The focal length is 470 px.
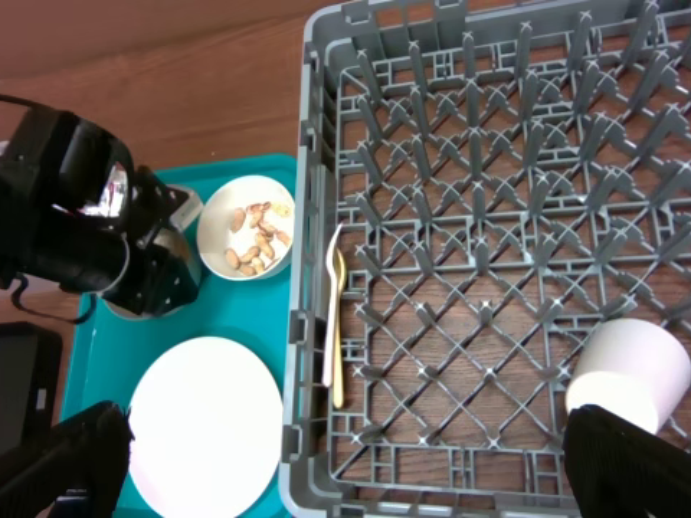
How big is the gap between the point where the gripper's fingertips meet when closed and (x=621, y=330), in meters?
0.335

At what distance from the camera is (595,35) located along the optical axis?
48.2cm

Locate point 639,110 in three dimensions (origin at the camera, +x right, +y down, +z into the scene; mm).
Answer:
(291, -148, 458)

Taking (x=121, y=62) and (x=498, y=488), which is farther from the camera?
(x=121, y=62)

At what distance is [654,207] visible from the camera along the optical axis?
428mm

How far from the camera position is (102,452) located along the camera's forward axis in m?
0.086

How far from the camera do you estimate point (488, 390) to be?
0.434 metres

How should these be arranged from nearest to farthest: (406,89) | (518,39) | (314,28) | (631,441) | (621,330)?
(631,441), (621,330), (518,39), (314,28), (406,89)

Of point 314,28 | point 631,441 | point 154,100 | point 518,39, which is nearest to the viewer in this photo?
point 631,441

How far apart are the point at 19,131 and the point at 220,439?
339mm

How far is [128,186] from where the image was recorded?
393 mm

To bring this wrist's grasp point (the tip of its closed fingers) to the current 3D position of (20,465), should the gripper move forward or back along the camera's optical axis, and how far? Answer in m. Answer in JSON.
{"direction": "back", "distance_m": 0.029}

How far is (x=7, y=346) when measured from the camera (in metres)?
0.610

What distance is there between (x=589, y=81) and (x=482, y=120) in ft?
0.355

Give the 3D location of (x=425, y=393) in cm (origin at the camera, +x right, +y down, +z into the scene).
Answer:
(7.6, 12.9, 44.8)

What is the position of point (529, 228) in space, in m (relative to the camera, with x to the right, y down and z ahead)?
(0.182, -0.031, 0.462)

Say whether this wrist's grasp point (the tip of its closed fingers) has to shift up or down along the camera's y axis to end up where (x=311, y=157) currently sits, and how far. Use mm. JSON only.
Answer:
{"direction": "up", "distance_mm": 134}

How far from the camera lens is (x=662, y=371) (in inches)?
12.64

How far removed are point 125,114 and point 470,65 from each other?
490mm

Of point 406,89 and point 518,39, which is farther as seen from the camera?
point 406,89

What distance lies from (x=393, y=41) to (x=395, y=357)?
0.348 meters

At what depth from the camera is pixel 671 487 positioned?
66 mm

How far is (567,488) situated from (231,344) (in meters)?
0.344

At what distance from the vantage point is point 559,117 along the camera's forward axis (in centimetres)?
47.5

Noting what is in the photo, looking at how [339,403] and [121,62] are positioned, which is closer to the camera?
[339,403]

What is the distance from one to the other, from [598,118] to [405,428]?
328 millimetres

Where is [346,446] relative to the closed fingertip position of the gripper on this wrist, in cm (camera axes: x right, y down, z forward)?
(0.1, 14.6, 35.5)
